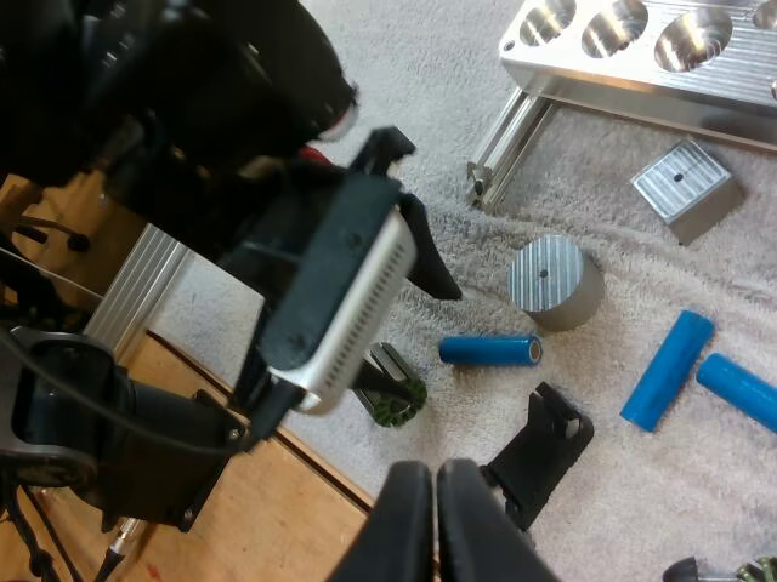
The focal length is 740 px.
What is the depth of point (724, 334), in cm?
38.2
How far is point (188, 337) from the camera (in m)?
0.684
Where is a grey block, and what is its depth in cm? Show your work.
Location: (686, 187)
Edges: (662, 156), (717, 221)
Apparent size = √((717 - 662)² + (221 - 156)²) = 85 px
Real size ≈ 4.6 cm
Depth = focal length · real size / apparent size = 740 · 4.6 / 85 = 40.0 cm
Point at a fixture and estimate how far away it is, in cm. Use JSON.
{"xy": [631, 49], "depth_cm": 41.9}
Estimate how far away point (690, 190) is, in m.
0.393
